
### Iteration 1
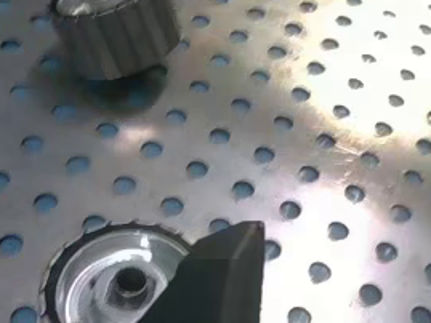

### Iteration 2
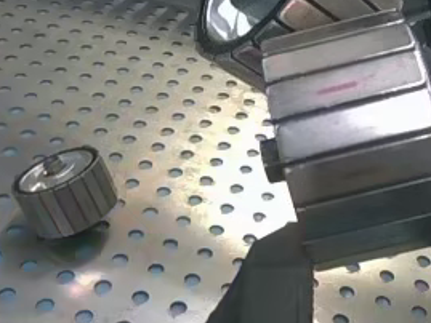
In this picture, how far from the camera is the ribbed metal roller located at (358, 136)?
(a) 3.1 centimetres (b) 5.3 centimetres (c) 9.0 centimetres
(c) 9.0 centimetres
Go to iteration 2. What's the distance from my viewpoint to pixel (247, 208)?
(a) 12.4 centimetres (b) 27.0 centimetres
(b) 27.0 centimetres
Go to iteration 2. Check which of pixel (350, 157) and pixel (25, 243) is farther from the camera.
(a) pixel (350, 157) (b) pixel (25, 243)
(b) pixel (25, 243)
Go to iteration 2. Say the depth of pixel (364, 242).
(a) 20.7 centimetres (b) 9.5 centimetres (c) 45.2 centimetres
(b) 9.5 centimetres
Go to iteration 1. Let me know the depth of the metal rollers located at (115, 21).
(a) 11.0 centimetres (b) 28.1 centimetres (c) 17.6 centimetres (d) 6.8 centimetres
(c) 17.6 centimetres
